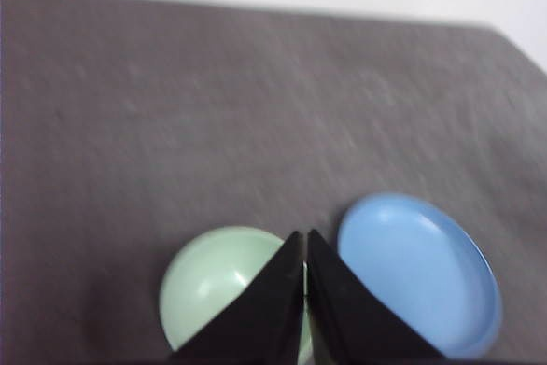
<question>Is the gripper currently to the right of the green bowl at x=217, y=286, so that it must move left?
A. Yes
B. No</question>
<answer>A.</answer>
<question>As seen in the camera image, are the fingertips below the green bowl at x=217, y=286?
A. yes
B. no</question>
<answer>B.</answer>
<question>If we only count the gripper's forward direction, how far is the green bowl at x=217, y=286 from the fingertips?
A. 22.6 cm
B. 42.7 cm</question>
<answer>A.</answer>
